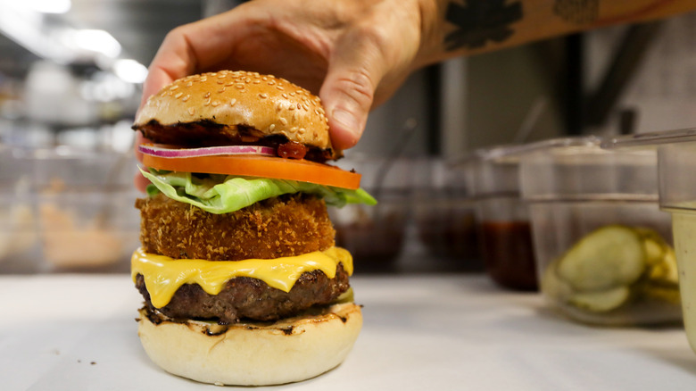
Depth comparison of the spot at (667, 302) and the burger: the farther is the spot at (667, 302).
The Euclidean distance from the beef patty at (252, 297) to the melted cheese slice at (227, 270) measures 0.017 metres.
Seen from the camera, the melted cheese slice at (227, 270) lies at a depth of 0.256 metres.
